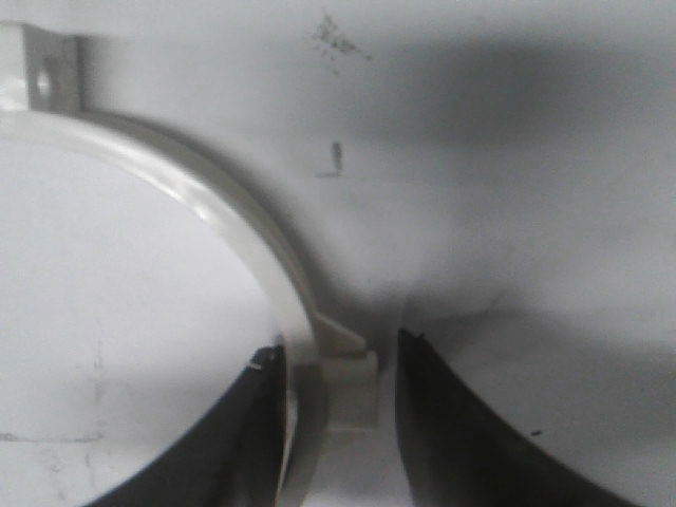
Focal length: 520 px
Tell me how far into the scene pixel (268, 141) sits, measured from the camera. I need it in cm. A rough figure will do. 12 centimeters
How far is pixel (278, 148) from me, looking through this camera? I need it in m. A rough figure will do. 0.12 meters
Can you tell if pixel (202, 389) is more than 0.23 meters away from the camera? no
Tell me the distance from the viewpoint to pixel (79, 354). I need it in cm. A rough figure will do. 13 centimeters
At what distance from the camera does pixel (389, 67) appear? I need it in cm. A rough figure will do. 12 centimeters
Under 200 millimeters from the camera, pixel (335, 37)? yes
